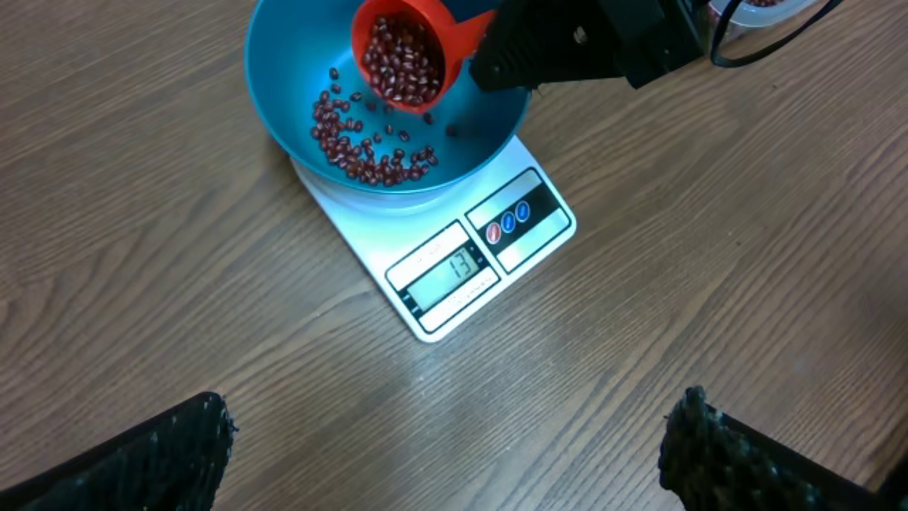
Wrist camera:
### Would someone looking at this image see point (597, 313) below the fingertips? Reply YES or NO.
NO.

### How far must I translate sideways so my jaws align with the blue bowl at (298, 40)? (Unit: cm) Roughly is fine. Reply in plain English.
To line the gripper up with the blue bowl, it needs to move 10cm to the left.

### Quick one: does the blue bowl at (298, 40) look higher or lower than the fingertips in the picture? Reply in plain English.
In the picture, the blue bowl at (298, 40) appears higher than the fingertips.

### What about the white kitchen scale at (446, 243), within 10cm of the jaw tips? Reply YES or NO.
NO

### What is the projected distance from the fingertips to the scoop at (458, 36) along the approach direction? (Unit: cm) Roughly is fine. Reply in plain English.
Moving straight along its axis, the tool tip reaches the level of the scoop at (458, 36) after 18cm.

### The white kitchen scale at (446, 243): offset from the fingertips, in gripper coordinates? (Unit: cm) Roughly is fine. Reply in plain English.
Measured from the fingertips in the gripper's own frame, the white kitchen scale at (446, 243) lies 1cm to the left, 6cm down and 23cm forward.

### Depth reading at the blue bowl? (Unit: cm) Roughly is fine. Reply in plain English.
The blue bowl appears at a camera distance of 30cm.

